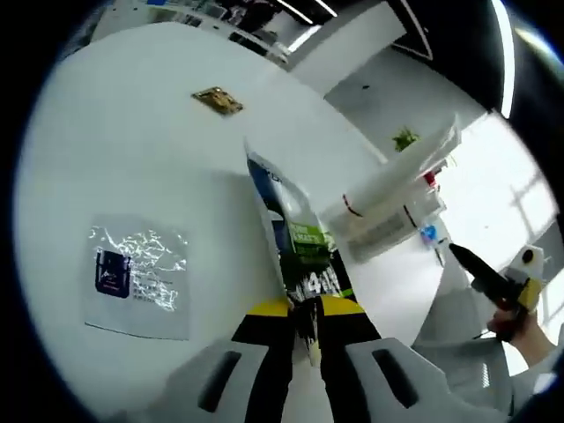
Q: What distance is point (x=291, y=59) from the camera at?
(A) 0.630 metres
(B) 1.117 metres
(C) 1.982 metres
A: (C) 1.982 metres
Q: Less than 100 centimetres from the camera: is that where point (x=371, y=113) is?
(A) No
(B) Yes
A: (A) No
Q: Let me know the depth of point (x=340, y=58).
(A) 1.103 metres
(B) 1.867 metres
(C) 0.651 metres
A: (B) 1.867 metres
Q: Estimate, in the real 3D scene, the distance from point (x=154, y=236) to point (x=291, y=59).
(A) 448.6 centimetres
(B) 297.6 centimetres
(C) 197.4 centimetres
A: (B) 297.6 centimetres
